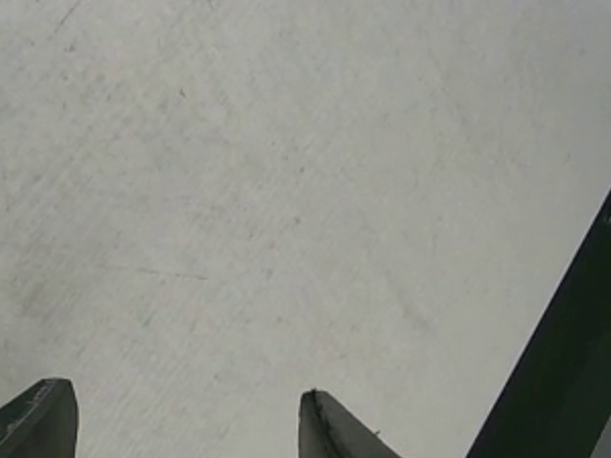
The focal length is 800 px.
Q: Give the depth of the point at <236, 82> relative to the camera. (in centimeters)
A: Estimated at 29.1 cm.
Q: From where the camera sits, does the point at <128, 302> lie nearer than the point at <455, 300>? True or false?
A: true
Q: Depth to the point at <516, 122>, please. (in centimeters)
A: Around 43.1 cm.
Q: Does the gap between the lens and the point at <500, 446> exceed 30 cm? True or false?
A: true
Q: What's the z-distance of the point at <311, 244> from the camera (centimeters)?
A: Around 32.9 cm.
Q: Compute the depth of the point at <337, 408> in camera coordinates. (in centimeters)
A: Approximately 12.8 cm.
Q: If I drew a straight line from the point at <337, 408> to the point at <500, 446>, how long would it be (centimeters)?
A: They're about 36.3 cm apart.
